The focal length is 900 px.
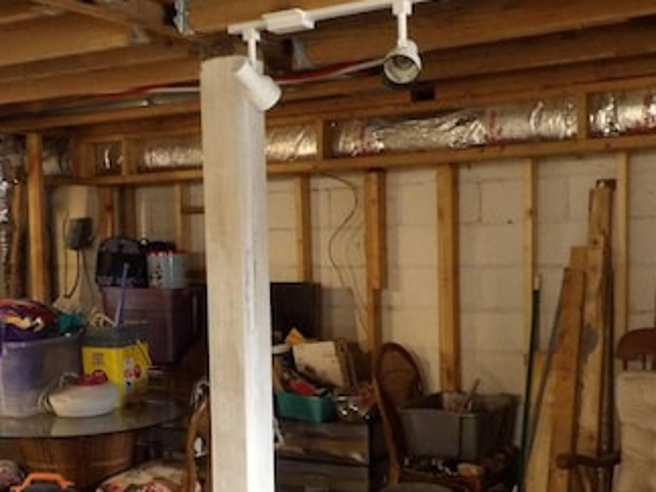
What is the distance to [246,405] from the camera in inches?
104

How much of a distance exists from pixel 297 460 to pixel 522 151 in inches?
66.9

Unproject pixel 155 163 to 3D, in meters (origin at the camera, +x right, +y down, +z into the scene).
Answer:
(-0.95, -0.45, 4.89)

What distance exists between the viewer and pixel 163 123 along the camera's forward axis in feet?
15.8

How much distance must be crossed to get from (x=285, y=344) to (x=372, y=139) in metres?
1.08

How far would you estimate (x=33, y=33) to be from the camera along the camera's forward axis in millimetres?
2668

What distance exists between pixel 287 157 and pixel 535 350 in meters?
1.50

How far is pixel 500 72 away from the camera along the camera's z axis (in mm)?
3678

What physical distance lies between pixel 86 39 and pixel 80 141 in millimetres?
2570

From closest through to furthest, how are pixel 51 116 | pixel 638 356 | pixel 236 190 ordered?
pixel 236 190, pixel 638 356, pixel 51 116

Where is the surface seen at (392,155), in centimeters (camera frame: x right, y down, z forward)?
(29, -41, 417)

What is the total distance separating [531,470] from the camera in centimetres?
389

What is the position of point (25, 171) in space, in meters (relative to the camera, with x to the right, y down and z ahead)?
(-1.69, -0.41, 4.96)

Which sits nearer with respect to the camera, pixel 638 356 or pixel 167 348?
pixel 638 356

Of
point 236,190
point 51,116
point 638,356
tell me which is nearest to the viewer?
point 236,190

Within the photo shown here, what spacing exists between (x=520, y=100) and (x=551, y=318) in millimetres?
961

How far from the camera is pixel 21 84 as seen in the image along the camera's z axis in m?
3.45

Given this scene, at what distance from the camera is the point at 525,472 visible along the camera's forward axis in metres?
3.91

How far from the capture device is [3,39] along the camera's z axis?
274 centimetres

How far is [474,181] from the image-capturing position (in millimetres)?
4241

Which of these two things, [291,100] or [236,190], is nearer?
[236,190]

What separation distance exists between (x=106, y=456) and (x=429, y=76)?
2062 millimetres
